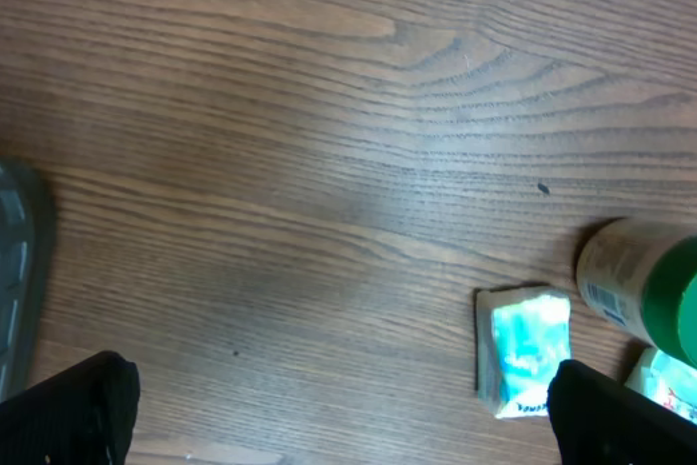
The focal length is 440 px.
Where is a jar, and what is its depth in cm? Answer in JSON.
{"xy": [669, 277], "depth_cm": 20.0}
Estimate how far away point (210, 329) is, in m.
0.28
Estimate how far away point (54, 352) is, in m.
0.28
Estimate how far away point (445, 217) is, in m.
0.27
